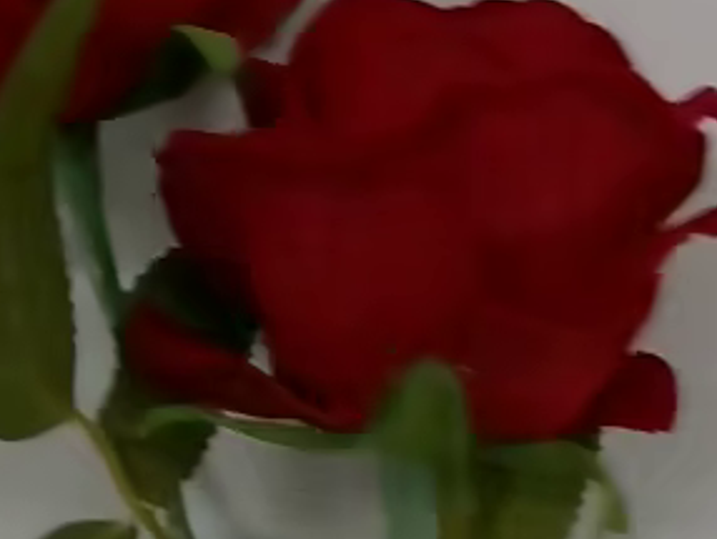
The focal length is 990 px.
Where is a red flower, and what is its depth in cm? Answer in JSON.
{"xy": [520, 204], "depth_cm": 12.0}
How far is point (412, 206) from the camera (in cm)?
12.1
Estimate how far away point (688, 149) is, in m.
0.13
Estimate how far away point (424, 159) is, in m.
0.12
